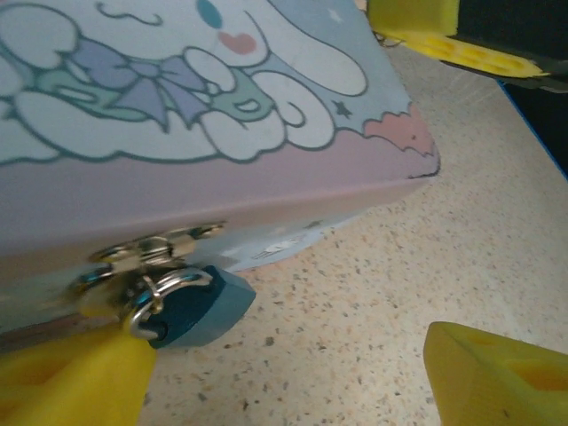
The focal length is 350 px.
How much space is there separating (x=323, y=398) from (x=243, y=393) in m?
0.034

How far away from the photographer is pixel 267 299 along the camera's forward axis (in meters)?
0.136

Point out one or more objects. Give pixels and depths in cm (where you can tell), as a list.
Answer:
- padlock (200,306): 8.2 cm
- tin (266,186): 5.9 cm
- hasp (146,253)

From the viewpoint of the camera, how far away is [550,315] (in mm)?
266

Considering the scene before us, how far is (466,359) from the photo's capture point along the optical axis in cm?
7.3

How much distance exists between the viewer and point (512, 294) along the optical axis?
24.8 cm

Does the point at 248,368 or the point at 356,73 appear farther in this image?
the point at 248,368

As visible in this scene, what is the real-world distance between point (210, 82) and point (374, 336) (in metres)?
0.136

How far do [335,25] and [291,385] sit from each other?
4.79 inches

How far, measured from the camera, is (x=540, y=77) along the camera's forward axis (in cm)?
11.9

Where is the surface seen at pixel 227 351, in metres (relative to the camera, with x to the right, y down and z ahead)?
(-0.019, 0.048, 0.119)

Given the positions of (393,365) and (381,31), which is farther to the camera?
(393,365)

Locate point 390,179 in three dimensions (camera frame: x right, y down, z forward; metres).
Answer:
(0.025, -0.008, 0.082)

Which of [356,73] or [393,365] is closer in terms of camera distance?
[356,73]

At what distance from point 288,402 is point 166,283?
0.258 ft

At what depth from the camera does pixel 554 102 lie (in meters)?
0.522

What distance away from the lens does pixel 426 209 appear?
234 mm

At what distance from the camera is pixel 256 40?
7.7cm
